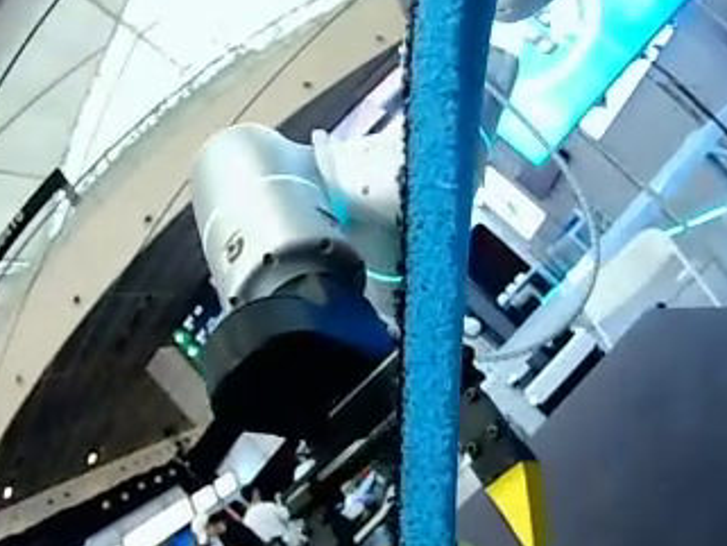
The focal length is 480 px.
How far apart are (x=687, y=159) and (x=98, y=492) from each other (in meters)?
8.53

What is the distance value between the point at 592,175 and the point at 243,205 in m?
5.12

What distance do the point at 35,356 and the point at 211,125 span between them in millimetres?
3866

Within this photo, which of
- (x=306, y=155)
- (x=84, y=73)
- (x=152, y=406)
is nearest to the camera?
(x=306, y=155)

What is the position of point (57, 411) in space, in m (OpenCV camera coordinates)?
(-4.687, 1.773, 5.938)

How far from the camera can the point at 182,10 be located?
4.82 m

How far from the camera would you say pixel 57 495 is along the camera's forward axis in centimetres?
607.7

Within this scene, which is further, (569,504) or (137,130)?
(137,130)

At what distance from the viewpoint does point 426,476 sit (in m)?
0.05

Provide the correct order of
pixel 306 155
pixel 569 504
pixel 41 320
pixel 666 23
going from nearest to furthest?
pixel 306 155 → pixel 569 504 → pixel 666 23 → pixel 41 320

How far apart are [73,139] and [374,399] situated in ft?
22.31

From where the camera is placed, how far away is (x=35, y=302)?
5.45m

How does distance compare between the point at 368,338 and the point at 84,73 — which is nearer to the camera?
the point at 368,338

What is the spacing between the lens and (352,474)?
24.2cm

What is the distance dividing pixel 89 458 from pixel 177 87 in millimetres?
5970

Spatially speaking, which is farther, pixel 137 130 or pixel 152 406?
pixel 152 406

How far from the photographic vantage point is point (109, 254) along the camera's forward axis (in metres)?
5.67

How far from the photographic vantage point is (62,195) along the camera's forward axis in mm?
5546

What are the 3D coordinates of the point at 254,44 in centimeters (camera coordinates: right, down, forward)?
(-146.6, -297.6, 559.3)

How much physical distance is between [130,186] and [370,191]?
20.489 ft

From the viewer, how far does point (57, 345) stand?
5527 millimetres

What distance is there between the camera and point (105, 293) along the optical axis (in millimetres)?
5755

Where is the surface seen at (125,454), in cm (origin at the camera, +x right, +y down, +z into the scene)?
(-417.7, 283.4, 705.3)
